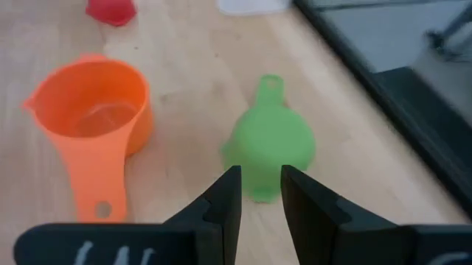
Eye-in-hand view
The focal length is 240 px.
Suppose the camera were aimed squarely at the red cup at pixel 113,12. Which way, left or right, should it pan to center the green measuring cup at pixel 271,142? right
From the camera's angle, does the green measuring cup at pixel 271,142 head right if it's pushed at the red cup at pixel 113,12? no
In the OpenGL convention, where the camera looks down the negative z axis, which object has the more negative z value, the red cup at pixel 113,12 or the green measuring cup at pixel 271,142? the red cup
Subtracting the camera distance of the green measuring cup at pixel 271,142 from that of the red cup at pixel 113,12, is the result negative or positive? positive
